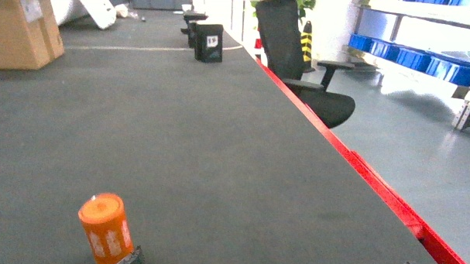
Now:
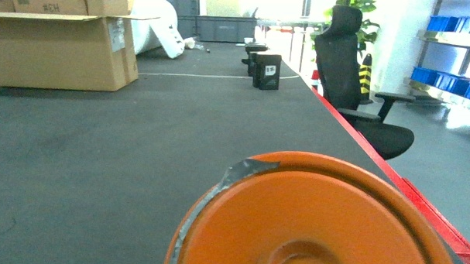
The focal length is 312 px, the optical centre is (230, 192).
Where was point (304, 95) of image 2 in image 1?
[249, 67]
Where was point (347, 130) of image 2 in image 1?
[294, 103]
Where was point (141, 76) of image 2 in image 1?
[68, 50]
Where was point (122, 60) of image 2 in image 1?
[41, 31]
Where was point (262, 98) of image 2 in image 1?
[206, 72]
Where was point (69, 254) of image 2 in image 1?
out of view
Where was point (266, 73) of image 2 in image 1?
[208, 45]
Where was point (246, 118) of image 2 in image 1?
[191, 95]
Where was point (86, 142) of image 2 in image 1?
[6, 133]
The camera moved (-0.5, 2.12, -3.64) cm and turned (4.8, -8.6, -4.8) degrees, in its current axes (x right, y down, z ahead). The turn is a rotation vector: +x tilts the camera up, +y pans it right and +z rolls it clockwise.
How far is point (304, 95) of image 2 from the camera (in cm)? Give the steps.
Same point in image 1: (249, 67)
Lens distortion: small
Corrected for the turn = (249, 67) rotated by (-4.8, 8.6, 4.8) degrees = (305, 98)
Shift in y = 98 - 95 = 3 px, too small to triangulate
Depth by eye: about 117.9 cm
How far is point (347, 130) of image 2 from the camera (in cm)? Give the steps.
Same point in image 1: (294, 103)
Lens distortion: small
Corrected for the turn = (294, 103) rotated by (-4.8, 8.6, 4.8) degrees = (349, 135)
Shift in y = 135 - 130 = 5 px, too small to triangulate
Depth by eye: about 87.5 cm
